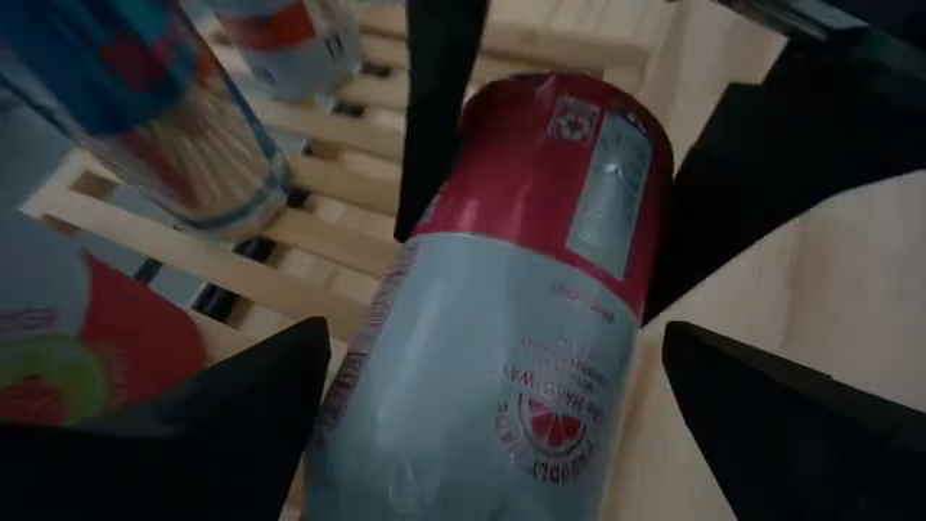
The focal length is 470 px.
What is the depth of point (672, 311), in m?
0.331
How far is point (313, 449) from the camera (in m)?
0.089
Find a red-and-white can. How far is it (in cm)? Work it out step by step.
Position in the image: (294, 36)
Endpoints: (239, 50), (360, 50)
Apparent size = 360 − 239 = 121 px
True size ≈ 5.4 cm
Depth = focal length × true size / apparent size = 470 × 5.4 / 121 = 21.0 cm
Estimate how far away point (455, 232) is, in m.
0.098
